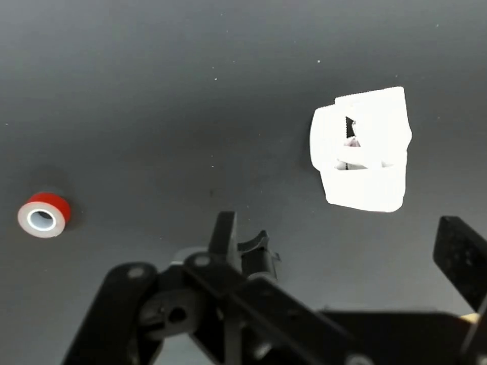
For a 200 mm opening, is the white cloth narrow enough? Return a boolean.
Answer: true
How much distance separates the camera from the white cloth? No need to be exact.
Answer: 467 mm
